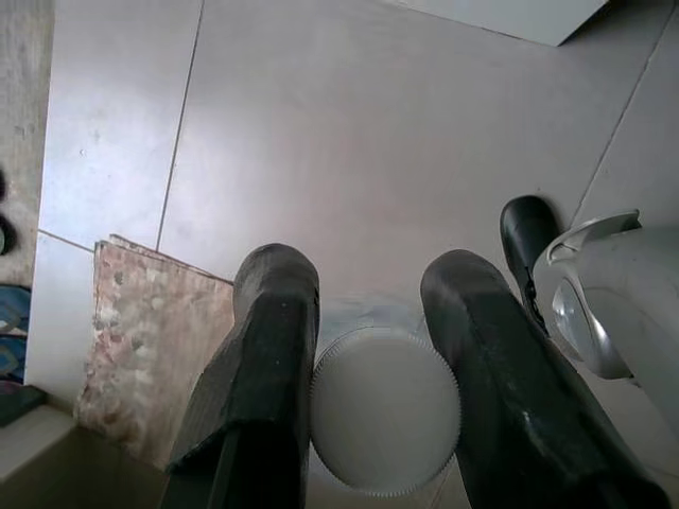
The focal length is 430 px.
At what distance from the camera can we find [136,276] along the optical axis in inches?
29.78

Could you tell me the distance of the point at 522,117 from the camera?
0.560 metres

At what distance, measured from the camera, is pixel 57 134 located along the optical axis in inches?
28.90

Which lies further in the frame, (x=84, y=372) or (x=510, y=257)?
(x=84, y=372)

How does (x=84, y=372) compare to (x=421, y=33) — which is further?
(x=84, y=372)

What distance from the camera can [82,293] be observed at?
2.616 ft

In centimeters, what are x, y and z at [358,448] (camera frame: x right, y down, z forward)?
(0.2, 3.2, 7.1)

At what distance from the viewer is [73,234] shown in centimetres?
77.2

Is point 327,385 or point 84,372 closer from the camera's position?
point 327,385

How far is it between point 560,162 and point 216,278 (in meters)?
0.547

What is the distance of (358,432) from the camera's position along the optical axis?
0.234 ft

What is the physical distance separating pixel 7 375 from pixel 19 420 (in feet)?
0.452

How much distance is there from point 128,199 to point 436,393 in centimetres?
77.1

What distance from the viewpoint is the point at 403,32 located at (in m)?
0.570

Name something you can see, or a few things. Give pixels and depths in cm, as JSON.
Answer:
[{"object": "round white ribbed-edged cap", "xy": [384, 413], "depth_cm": 7.2}, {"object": "worn patterned mat", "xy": [149, 338], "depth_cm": 77.9}]

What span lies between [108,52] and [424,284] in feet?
2.512

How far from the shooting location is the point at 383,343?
74mm

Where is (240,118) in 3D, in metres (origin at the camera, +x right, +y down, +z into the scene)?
(-0.160, -0.201, 0.651)
